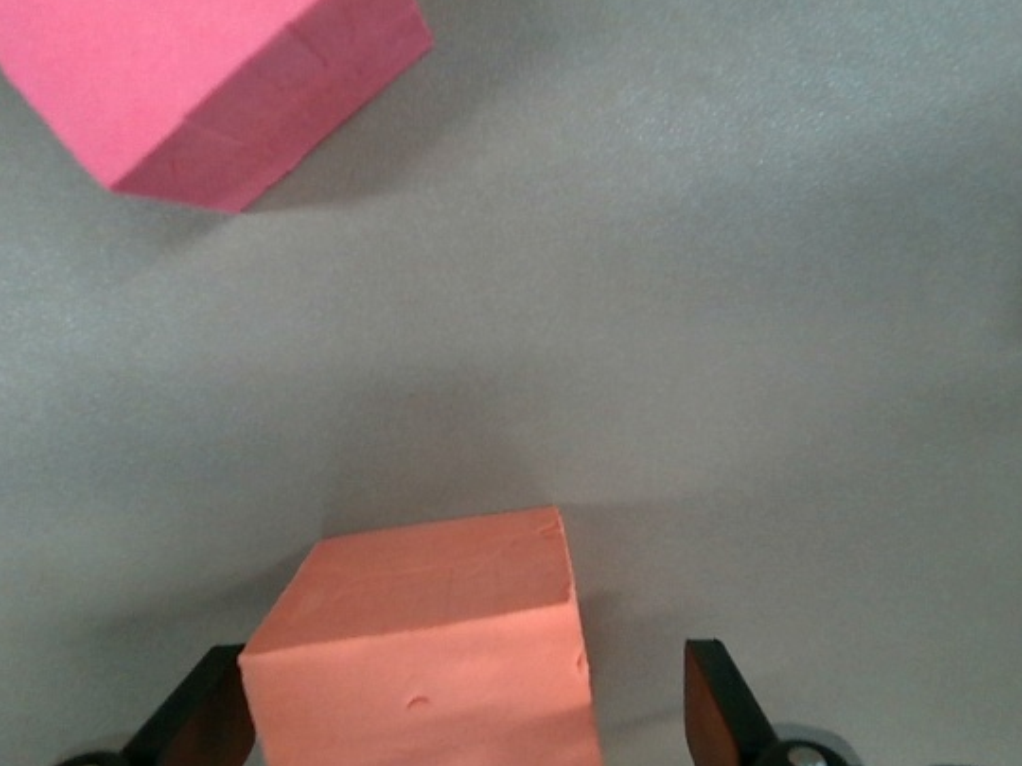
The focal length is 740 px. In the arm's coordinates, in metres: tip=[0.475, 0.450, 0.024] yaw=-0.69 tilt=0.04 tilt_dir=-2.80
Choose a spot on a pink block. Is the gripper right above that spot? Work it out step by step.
Pink block: at (192, 61)
Where the gripper would land: (469, 653)
Offset right in the picture ≈ -0.038 m
Offset up in the picture ≈ 0.117 m
Picture right, in the arm's axes = (cos(yaw), sin(yaw)) = (cos(-0.69), sin(-0.69)) = (0.771, -0.637)
Picture up, in the arm's axes = (-sin(yaw), cos(yaw)) = (0.637, 0.771)
Move = offset right · picture right + offset up · picture up = -0.038 · (0.771, -0.637) + 0.117 · (0.637, 0.771) = (0.045, 0.114) m
Target = tip + move = (0.475, 0.450) + (0.045, 0.114) = (0.520, 0.564) m
Distance to move = √(0.045² + 0.114²) = 0.123 m
Lined up (within 0.02 m)? 0.123 ≥ 0.02, so no
